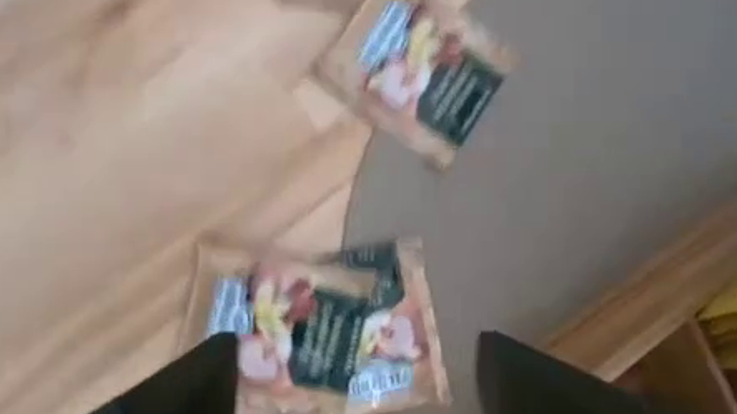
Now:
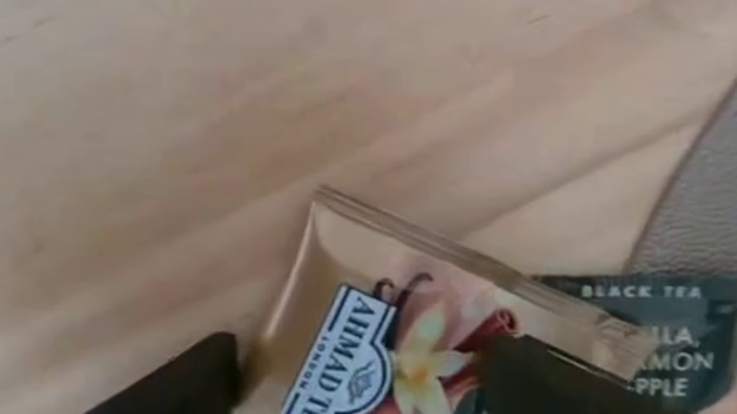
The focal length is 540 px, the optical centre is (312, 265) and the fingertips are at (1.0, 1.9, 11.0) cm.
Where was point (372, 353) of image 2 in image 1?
[240, 308]
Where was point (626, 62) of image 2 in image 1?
[311, 163]
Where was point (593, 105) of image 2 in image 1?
[304, 182]
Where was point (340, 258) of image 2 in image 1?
[218, 265]
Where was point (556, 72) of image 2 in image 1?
[283, 173]
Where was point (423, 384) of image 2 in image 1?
[271, 320]
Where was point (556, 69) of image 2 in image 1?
[283, 172]
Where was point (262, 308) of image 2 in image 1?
[185, 296]
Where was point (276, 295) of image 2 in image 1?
[190, 288]
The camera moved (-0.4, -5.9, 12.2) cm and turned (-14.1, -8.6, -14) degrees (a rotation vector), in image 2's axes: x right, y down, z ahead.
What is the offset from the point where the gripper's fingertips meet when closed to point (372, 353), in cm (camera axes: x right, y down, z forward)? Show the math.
In image 1: (240, 308)
Lens distortion: small
With the camera's turn undone = (240, 308) rotated by (14.1, 8.6, 14) degrees = (329, 167)
Shift in y = 167 - 353 = -186 px
Pixels from centre = 167 - 265 = -98 px
Depth = (focal length * move down - pixels from centre * move ahead) / shift = (540 * (-5.9) - (-98) * 12.2) / (-186) = (-3186 - (-1195.6)) / (-186) = -1990.4 / (-186) = 10.7 cm
Right of the camera = (x - centre x) * depth / focal length = (372 - 312) * 10.7 / 540 = 1.2 cm
Down from the camera = (y - centre y) * depth / focal length = (353 - 265) * 10.7 / 540 = 1.7 cm
From the fingertips = (right, down, depth) - fingertips = (1.2, 1.7, 10.7) - (1.0, 1.9, 11.0) = (0.2, -0.2, -0.3) cm
Would the fingertips close on that exact spot? yes
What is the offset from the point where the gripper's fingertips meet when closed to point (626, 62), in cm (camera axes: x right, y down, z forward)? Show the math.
In image 1: (311, 163)
Lens distortion: small
With the camera's turn undone = (311, 163) rotated by (14.1, 8.6, 14) degrees = (440, 28)
Shift in x = 440 - 626 = -186 px
Pixels from centre = 440 - 312 = 128 px
Depth = (focal length * move right - pixels from centre * move ahead) / shift = (540 * (-0.4) - 128 * 12.2) / (-186) = (-216 - 1561.6) / (-186) = -1777.6 / (-186) = 9.6 cm
Right of the camera = (x - centre x) * depth / focal length = (626 - 312) * 9.6 / 540 = 5.6 cm
Down from the camera = (y - centre y) * depth / focal length = (62 - 265) * 9.6 / 540 = -3.6 cm
From the fingertips = (right, down, depth) - fingertips = (5.6, -3.6, 9.6) - (1.0, 1.9, 11.0) = (4.6, -5.5, -1.4) cm
Would the fingertips close on that exact spot? no
